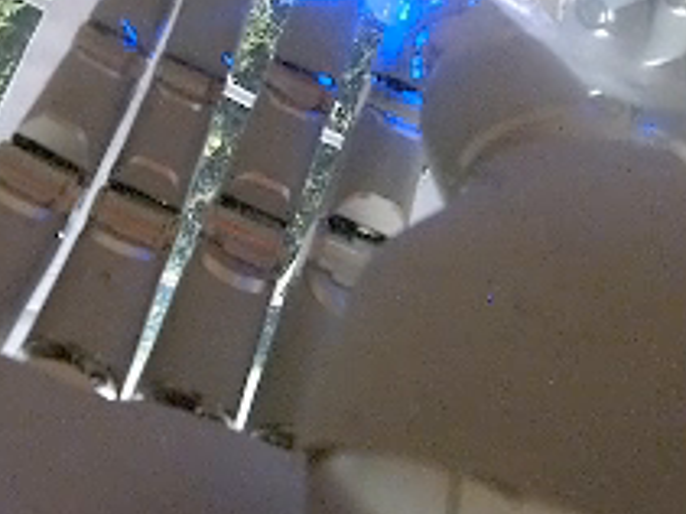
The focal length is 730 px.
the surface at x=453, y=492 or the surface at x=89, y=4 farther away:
The surface at x=89, y=4
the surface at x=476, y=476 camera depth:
5 cm
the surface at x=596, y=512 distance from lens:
5 cm
